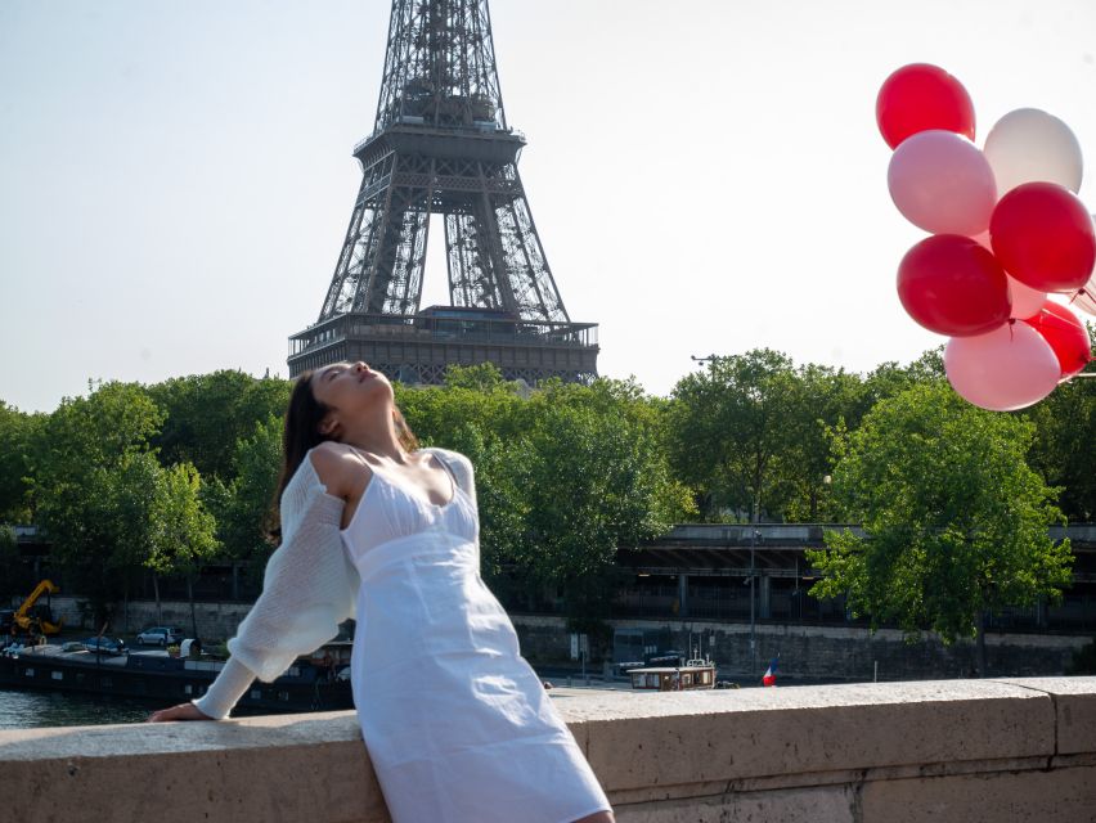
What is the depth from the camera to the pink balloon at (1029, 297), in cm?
755.5
